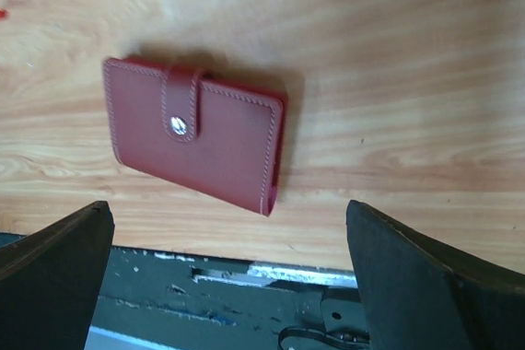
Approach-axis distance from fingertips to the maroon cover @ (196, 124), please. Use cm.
It's 6.5 cm.
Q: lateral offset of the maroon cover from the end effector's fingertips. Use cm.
Roughly 1.1 cm to the left for the maroon cover.
